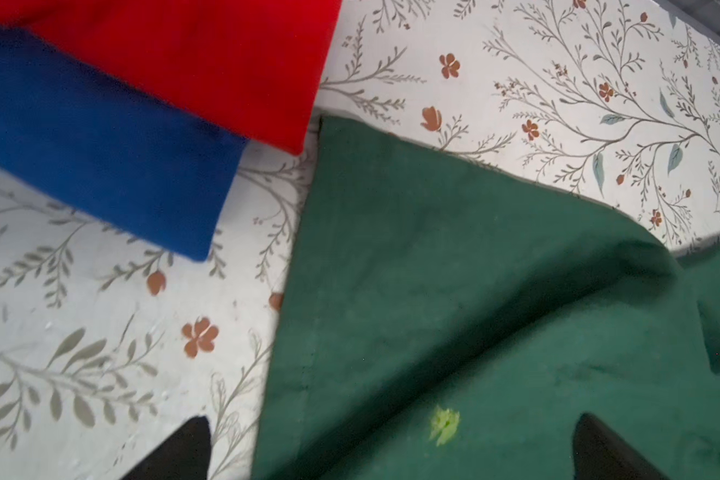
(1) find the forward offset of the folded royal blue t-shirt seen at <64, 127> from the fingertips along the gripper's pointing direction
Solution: about 71 mm
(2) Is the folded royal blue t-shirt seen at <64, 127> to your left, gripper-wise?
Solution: yes
